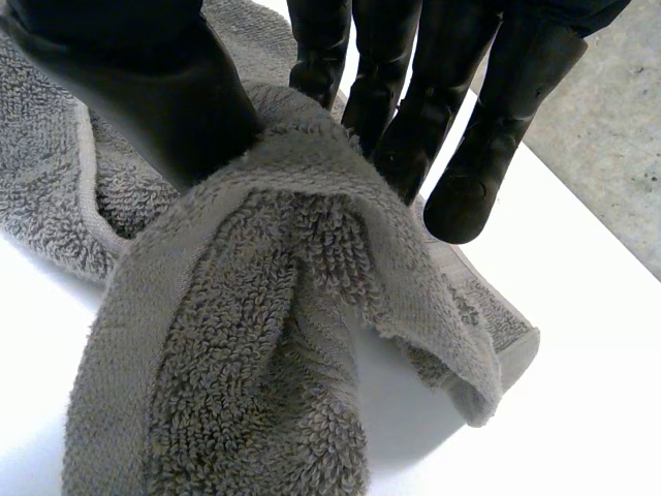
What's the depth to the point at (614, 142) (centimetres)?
52.7 centimetres
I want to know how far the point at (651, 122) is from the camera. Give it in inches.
19.5 inches
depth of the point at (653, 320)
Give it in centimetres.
42.1 centimetres
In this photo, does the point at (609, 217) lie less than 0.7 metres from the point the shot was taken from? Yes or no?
yes
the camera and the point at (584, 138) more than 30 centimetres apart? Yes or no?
yes
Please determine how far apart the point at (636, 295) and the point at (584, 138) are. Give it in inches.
8.9 inches
